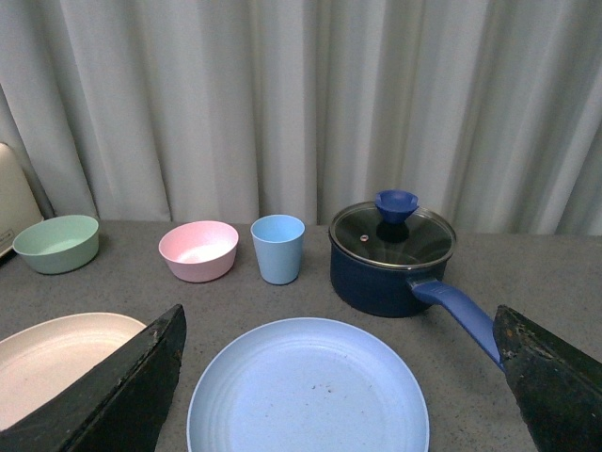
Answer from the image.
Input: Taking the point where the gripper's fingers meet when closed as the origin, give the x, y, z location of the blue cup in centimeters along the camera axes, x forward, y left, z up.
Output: [41.5, 3.7, 0.0]
